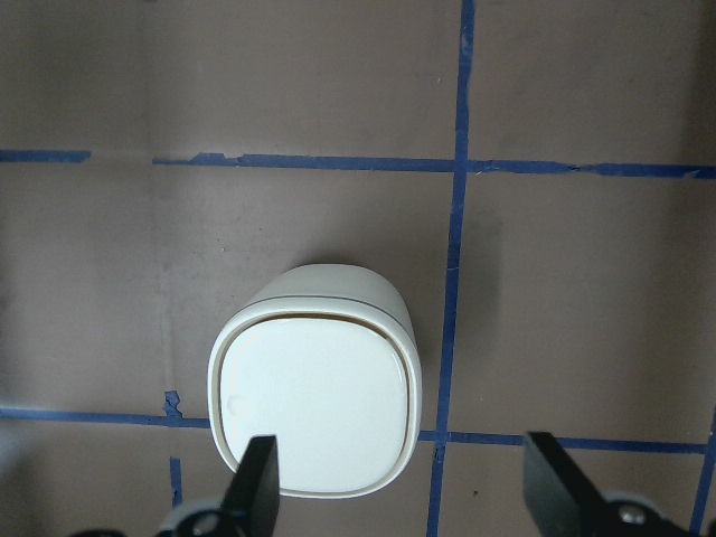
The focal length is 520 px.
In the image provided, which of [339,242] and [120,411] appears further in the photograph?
[120,411]

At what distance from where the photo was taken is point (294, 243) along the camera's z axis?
43.3cm

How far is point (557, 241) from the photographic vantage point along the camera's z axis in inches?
16.53

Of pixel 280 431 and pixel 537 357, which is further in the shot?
pixel 537 357

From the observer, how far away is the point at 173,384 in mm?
469

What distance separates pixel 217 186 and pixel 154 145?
0.195ft

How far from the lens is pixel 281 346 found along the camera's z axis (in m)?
0.309

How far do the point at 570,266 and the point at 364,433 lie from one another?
0.223 m

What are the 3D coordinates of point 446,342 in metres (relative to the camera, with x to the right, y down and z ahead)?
(0.074, 0.064, 0.445)

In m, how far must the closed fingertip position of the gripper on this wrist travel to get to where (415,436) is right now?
0.170

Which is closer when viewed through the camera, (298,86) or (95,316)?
(298,86)

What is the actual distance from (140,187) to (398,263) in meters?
0.223

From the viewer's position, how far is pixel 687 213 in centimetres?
40.9

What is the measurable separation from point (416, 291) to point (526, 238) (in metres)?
0.098

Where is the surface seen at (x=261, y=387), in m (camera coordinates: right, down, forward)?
(-0.060, 0.072, 0.317)

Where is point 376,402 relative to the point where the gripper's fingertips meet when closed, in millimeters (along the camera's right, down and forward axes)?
(-2, 23, 154)

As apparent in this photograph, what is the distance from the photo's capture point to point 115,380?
47.2cm

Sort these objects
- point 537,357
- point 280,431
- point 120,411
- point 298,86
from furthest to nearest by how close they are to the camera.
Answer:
point 120,411 > point 537,357 > point 298,86 > point 280,431

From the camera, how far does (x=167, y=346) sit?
1.513ft

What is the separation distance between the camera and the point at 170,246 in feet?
1.446

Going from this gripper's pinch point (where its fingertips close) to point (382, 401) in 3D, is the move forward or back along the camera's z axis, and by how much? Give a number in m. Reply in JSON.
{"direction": "forward", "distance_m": 0.154}

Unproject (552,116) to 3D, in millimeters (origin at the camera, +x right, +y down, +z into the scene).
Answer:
(147, -116, 399)

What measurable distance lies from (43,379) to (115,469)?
108 mm

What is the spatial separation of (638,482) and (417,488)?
197 mm

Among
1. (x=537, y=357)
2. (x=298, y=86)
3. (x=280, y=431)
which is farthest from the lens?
(x=537, y=357)

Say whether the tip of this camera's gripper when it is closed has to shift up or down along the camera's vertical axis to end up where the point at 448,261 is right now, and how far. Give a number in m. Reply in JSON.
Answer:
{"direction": "up", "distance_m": 0.064}

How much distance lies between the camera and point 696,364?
43.6 centimetres
